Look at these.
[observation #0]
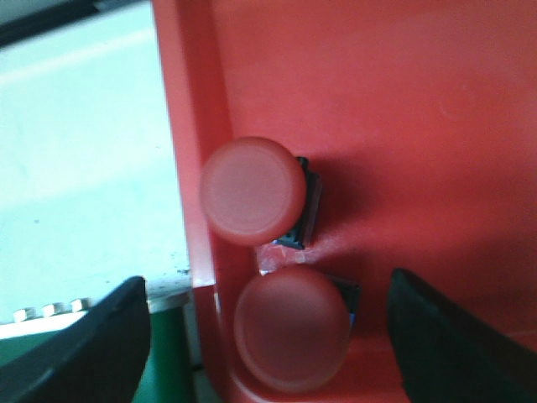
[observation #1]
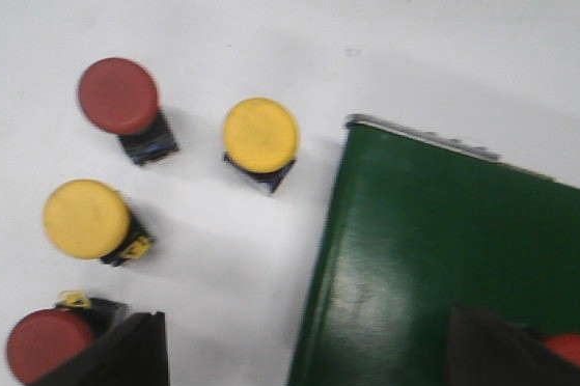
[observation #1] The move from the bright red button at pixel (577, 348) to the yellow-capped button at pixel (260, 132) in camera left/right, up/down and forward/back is 13.1cm to the left, 9.5cm up and 4.8cm forward.
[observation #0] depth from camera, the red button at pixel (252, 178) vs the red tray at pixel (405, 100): closer
